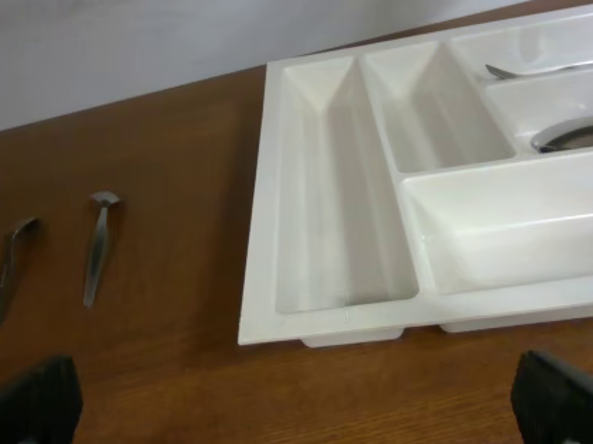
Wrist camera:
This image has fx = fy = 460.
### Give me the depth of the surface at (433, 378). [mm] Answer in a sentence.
The z-distance from the camera to the surface at (433, 378) is 242 millimeters.

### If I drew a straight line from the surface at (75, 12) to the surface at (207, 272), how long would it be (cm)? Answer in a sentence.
The estimated distance from the surface at (207, 272) to the surface at (75, 12) is 38.0 centimeters.

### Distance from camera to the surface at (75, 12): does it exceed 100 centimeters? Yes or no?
No

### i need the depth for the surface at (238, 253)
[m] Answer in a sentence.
Seen from the camera, the surface at (238, 253) lies at a depth of 0.339 meters.

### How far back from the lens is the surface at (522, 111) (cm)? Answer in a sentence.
The estimated depth of the surface at (522, 111) from the camera is 36.8 centimeters.

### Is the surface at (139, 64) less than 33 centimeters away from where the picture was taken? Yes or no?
No

